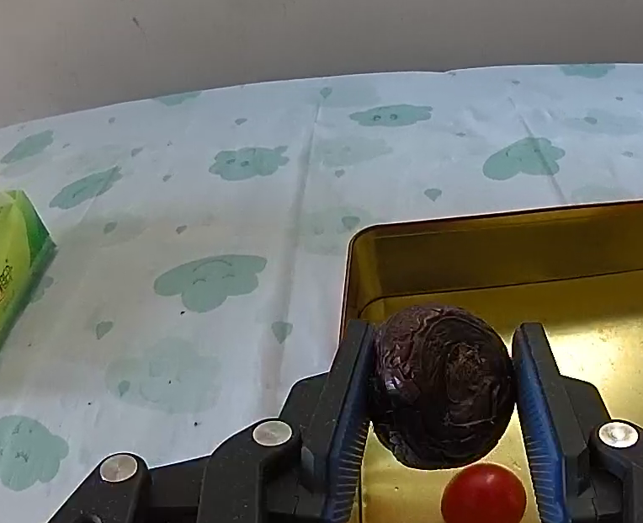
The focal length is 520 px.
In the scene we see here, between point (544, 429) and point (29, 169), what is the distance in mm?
522

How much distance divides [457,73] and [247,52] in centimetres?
28.1

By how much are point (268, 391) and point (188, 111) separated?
0.334m

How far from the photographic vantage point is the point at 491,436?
10.4cm

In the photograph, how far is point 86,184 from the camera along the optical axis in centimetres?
41.7

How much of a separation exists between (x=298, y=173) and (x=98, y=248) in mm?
157

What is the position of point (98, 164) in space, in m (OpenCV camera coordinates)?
(-0.208, -0.081, 0.440)

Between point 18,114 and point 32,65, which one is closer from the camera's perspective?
point 32,65

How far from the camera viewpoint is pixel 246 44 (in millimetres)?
599

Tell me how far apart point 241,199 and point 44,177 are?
0.758 feet

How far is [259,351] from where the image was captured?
25.9cm

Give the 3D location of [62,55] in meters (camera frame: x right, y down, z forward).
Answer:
(-0.387, -0.272, 0.634)

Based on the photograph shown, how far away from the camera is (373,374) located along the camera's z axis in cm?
10.8

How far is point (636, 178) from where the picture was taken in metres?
0.307

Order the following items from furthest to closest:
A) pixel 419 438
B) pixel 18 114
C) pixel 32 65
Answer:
pixel 18 114 → pixel 32 65 → pixel 419 438

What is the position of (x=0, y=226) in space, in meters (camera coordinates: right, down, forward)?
(-0.218, -0.015, 0.298)

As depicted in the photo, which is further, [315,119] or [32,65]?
[32,65]

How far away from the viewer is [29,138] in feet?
1.692

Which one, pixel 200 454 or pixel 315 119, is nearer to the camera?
pixel 200 454

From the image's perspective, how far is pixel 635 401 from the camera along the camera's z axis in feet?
0.633

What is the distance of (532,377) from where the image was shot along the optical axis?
0.095 meters

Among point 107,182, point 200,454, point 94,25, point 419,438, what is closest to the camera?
point 419,438

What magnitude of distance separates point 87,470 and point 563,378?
0.728 ft
